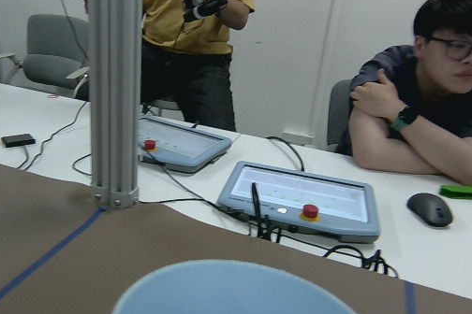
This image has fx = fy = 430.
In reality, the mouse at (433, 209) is 89 mm wide.
